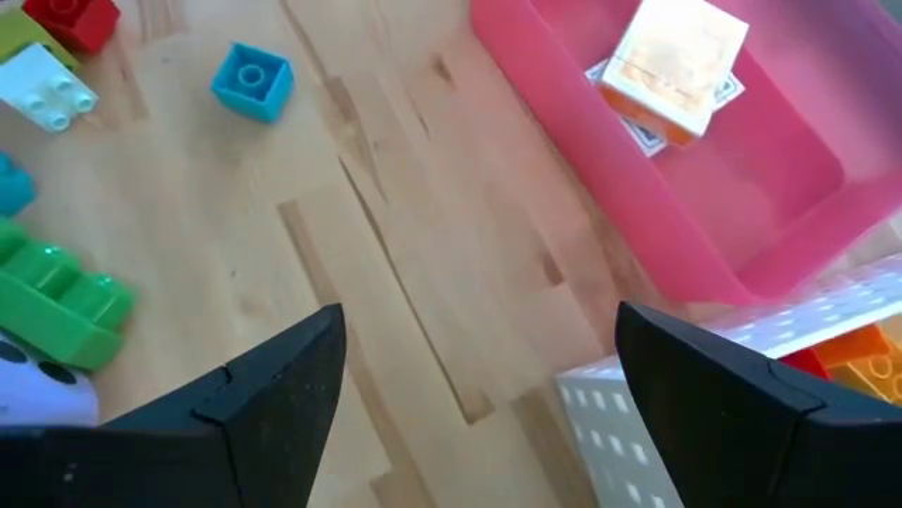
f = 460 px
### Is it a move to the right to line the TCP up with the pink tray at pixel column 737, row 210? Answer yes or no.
yes

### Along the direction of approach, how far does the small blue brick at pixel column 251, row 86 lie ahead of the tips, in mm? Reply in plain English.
To be level with the small blue brick at pixel column 251, row 86, the gripper must still advance 173 mm.

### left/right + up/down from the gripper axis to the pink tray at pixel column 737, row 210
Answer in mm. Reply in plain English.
The sideways and vertical offset from the gripper's axis to the pink tray at pixel column 737, row 210 is 173 mm to the right and 21 mm down.

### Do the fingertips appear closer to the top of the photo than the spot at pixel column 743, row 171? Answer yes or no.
No.

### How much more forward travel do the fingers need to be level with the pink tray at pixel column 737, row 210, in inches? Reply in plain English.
The gripper's remaining advance to be level with the pink tray at pixel column 737, row 210 is 7.3 in.

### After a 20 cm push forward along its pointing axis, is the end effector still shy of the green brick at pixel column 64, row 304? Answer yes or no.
no

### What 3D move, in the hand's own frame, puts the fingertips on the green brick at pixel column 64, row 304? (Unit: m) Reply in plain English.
Measured from the fingertips in the gripper frame, the green brick at pixel column 64, row 304 lies 0.188 m to the left, 0.040 m down and 0.092 m forward.

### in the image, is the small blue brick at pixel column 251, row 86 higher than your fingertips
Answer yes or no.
Yes.

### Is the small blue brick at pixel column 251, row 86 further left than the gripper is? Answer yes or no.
yes

